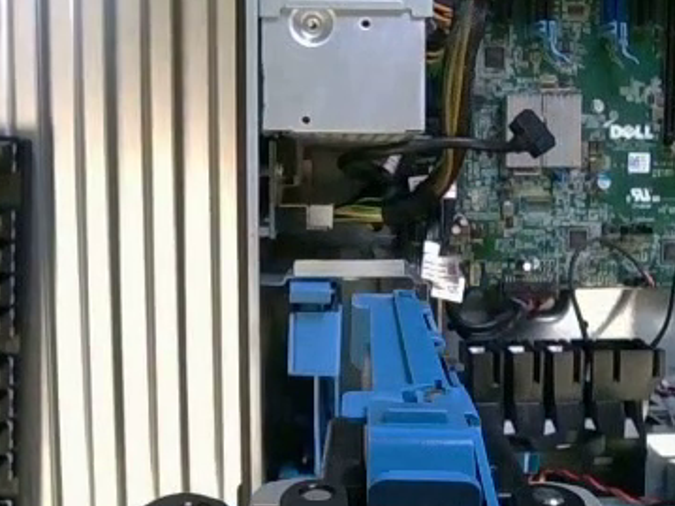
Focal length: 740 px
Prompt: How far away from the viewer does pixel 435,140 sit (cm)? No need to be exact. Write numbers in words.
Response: Thirty-five centimetres.

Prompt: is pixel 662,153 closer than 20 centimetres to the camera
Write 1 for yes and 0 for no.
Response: 0

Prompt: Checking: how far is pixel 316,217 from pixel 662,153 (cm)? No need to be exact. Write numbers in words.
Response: Twenty-three centimetres.

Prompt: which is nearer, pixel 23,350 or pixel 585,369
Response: Pixel 585,369.

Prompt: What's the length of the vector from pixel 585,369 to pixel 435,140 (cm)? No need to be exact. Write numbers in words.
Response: Fourteen centimetres.

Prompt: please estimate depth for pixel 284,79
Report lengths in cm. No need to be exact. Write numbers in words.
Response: Twenty-eight centimetres.

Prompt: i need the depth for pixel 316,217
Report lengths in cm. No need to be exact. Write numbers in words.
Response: Thirty-five centimetres.

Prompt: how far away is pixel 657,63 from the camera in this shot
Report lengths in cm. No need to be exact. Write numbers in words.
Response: Forty-three centimetres.

